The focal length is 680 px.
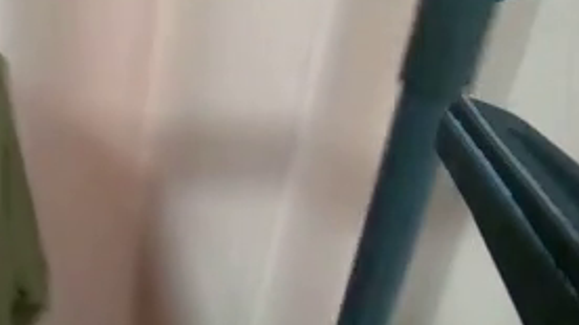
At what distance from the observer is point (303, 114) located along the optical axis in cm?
46.6

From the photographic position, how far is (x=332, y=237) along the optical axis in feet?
1.728

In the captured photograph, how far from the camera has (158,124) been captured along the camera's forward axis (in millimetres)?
462

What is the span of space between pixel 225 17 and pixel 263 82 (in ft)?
0.168

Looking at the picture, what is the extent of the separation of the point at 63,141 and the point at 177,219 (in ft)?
0.341

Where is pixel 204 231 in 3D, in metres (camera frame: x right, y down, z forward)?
(-0.065, 0.053, 0.518)

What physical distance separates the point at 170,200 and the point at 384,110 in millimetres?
162

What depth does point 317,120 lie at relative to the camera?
47.0 centimetres

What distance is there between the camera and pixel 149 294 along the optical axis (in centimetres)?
55.0

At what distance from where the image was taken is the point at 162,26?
0.423 m

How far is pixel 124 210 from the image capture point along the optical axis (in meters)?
0.500

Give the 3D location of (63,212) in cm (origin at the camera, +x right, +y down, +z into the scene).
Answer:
(-16.8, 3.9, 49.5)

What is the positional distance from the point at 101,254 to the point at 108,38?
0.605ft

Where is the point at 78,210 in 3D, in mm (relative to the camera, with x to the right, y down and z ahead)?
(-157, 37, 495)

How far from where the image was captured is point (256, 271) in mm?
542

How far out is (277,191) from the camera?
1.641 ft
